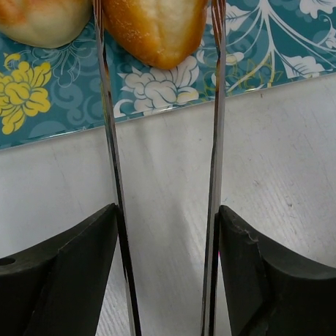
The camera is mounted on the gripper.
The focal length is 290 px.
| fingertips → the oval roll seen at (157, 25) | 0.131 meters |
| the bun seen at (36, 17) left-right relation to gripper | left |
